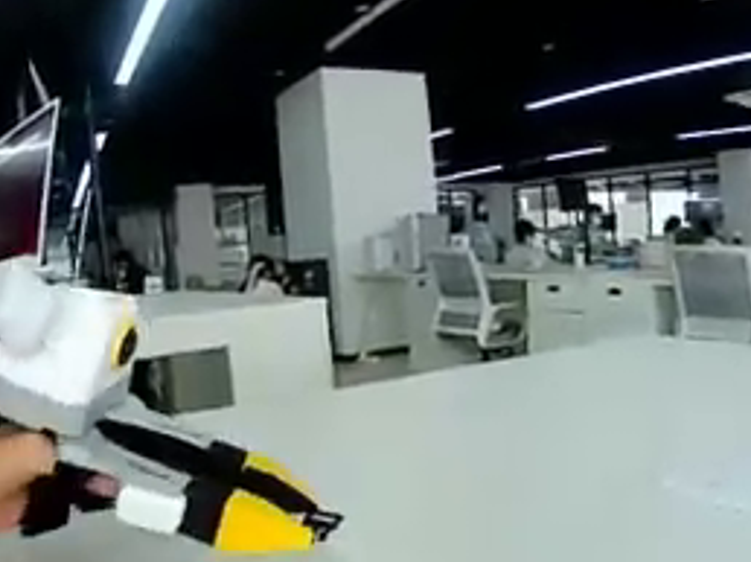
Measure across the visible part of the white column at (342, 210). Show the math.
Real span ≈ 140.1 cm
Edges: (287, 215), (435, 202)
Apparent span = √((435 − 287)² + (215 − 202)²) = 149 px
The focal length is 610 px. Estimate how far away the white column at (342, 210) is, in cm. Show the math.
Depth = focal length × real span / apparent span = 610 × 140.1 / 149 = 573.6 cm
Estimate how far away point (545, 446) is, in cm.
47.5
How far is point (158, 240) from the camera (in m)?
5.784
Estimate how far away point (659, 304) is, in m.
2.491
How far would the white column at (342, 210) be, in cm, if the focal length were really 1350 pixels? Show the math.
Depth = focal length × real span / apparent span = 1350 × 140.1 / 149 = 1269.4 cm
